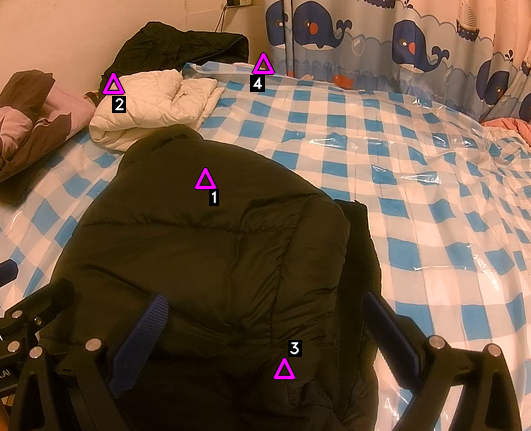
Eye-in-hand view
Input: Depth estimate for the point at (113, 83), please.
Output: 22.2 in
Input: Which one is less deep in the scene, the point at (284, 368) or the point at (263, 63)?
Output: The point at (284, 368)
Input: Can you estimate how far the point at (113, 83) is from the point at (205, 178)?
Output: 27.4 in
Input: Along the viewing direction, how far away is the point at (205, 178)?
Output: 7.7 in
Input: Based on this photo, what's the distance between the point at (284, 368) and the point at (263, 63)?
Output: 45.0 in
